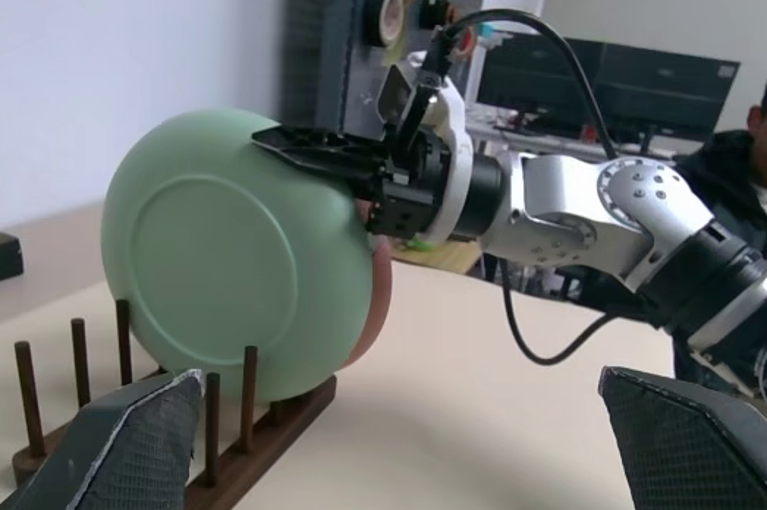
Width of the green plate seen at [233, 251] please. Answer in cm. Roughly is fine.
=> 18 centimetres
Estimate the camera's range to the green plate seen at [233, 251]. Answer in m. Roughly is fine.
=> 0.34 metres
